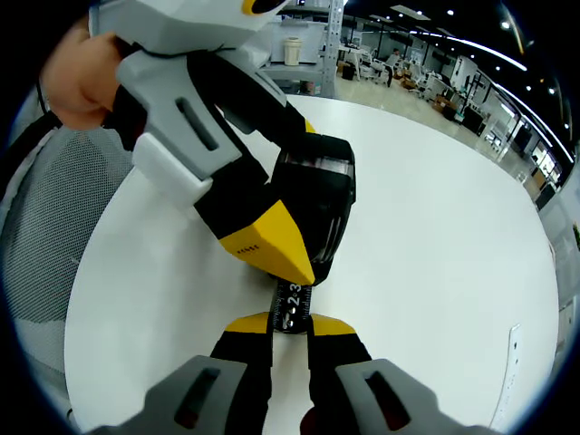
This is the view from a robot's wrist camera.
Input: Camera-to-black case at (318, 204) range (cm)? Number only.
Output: 9
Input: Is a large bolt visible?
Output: No.
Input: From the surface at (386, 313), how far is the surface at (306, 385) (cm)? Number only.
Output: 8
